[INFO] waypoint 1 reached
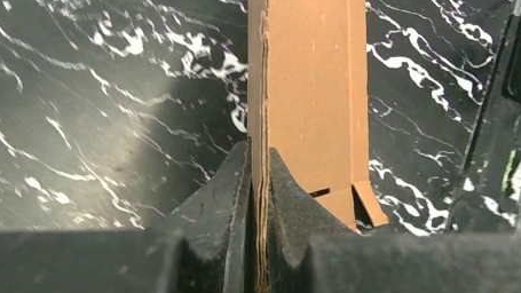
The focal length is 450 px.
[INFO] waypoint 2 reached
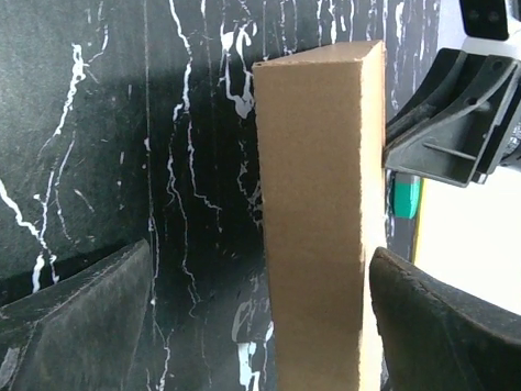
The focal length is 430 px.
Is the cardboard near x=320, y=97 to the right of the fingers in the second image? Yep
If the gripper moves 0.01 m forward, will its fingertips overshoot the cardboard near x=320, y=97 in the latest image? Nope
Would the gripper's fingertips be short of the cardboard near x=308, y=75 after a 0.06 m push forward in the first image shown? Yep
